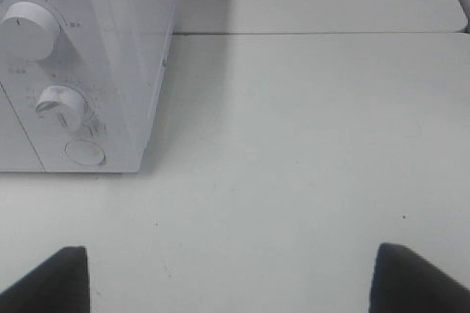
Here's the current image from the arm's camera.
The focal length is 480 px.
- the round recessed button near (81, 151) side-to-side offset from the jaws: left 0.13 m
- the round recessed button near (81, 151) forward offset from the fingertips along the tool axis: 0.32 m
